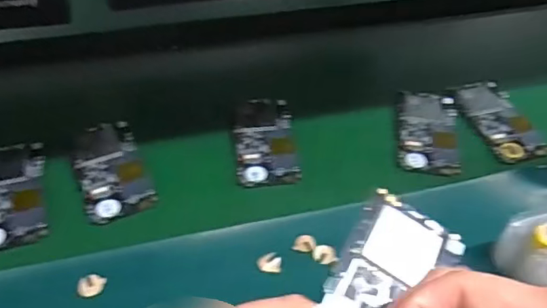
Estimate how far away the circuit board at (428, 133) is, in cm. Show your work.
Endpoints: (427, 92), (427, 172)
Physical span ≈ 9.0 cm
Span in the image = 172 - 92 = 80 px
Focal length ≈ 520 px
Depth = focal length * physical span / span in the image = 520 * 9.0 / 80 = 58.5 cm
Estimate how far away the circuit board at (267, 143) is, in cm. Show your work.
Endpoints: (266, 98), (266, 185)
Physical span ≈ 9.4 cm
Span in the image = 185 - 98 = 87 px
Depth = focal length * physical span / span in the image = 520 * 9.4 / 87 = 56.2 cm
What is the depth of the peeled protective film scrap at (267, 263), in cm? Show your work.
Endpoints: (256, 263), (281, 263)
Physical span ≈ 2.2 cm
Span in the image = 281 - 256 = 25 px
Depth = focal length * physical span / span in the image = 520 * 2.2 / 25 = 45.8 cm
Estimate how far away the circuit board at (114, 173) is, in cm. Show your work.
Endpoints: (92, 127), (125, 216)
Physical span ≈ 9.6 cm
Span in the image = sqrt((125 - 92)^2 + (216 - 127)^2) = 95 px
Depth = focal length * physical span / span in the image = 520 * 9.6 / 95 = 52.5 cm
